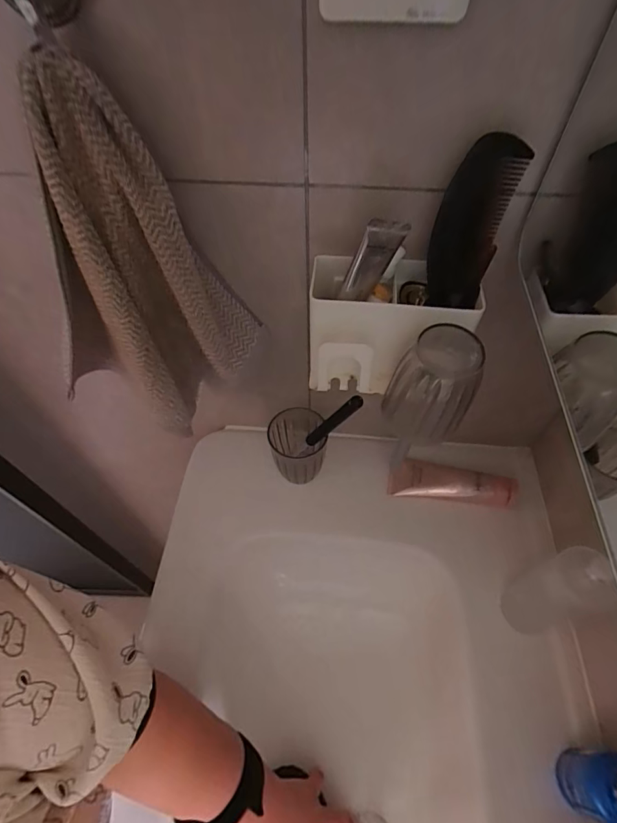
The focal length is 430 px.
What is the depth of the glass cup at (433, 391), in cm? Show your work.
Endpoints: (466, 329), (404, 442)
Real size: about 10.8 cm
Apparent size = sqrt((466 - 404)^2 + (442 - 329)^2) = 129 px
Distance = focal length * real size / apparent size = 430 * 10.8 / 129 = 36.0 cm
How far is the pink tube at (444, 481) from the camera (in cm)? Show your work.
Endpoints: (388, 475), (516, 488)
Real size: about 16.8 cm
Apparent size = sqrt((516 - 388)^2 + (488 - 475)^2) = 129 px
Distance = focal length * real size / apparent size = 430 * 16.8 / 129 = 56.0 cm
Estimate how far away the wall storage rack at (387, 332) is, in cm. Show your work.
Endpoints: (309, 307), (485, 307)
Real size: about 16.4 cm
Apparent size = 485 - 309 = 176 px
Distance = focal length * real size / apparent size = 430 * 16.4 / 176 = 40.1 cm
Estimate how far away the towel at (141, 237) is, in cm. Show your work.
Endpoints: (33, 45), (188, 432)
Real size: about 36.7 cm
Apparent size = sqrt((188 - 33)^2 + (432 - 45)^2) = 417 px
Distance = focal length * real size / apparent size = 430 * 36.7 / 417 = 37.8 cm
